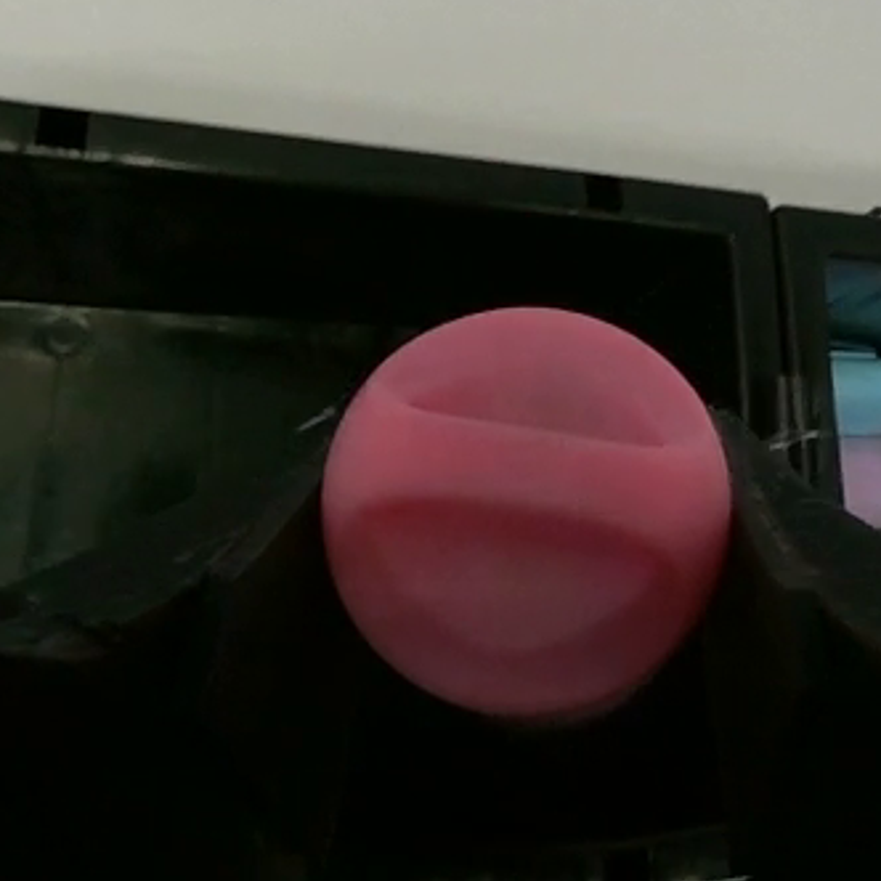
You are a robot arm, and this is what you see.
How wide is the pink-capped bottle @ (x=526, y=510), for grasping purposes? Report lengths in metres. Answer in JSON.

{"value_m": 0.044}

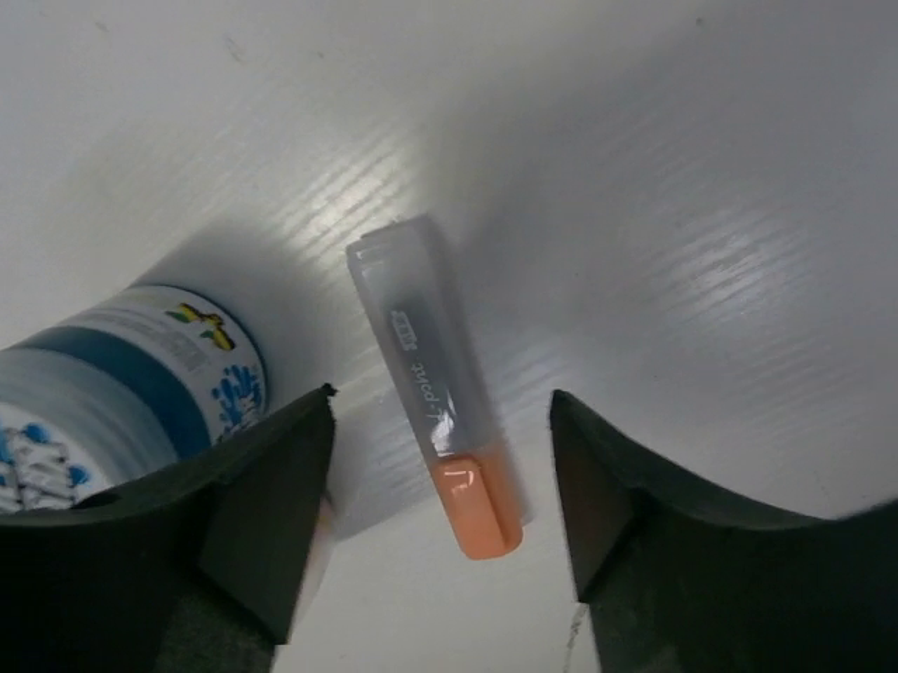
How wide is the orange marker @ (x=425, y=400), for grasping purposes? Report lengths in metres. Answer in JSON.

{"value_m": 0.027}

